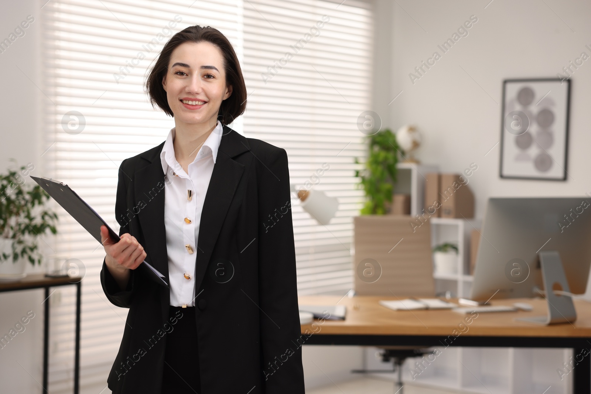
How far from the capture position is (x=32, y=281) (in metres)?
2.74

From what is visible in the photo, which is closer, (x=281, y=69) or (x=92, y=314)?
(x=92, y=314)

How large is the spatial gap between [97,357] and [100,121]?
145 centimetres

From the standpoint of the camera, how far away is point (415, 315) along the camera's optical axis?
2686 mm

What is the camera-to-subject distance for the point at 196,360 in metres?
1.38

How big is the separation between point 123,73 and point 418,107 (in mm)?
2675

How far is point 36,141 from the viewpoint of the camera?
3.08 m

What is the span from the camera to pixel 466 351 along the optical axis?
14.5 ft

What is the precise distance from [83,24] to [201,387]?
8.47 ft

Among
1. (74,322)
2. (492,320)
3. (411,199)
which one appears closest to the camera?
(492,320)

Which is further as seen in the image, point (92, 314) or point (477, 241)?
point (477, 241)

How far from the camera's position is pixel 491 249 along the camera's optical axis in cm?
246

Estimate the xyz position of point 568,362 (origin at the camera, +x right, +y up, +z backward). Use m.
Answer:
(1.97, -1.20, -3.96)

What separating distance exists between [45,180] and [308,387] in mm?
3628

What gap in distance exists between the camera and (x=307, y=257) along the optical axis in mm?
4535

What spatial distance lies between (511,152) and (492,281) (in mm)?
2155

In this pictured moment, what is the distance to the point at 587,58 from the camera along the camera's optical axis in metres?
4.00

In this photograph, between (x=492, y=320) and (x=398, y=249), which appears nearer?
(x=492, y=320)

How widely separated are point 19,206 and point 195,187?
5.89ft

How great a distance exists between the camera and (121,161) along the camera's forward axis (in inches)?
136

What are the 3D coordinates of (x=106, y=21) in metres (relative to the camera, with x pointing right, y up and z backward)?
(-1.15, 1.07, -3.33)

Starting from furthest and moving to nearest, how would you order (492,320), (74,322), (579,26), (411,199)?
(411,199) → (579,26) → (74,322) → (492,320)

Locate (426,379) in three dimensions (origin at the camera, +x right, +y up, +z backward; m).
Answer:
(1.10, -1.53, -4.58)
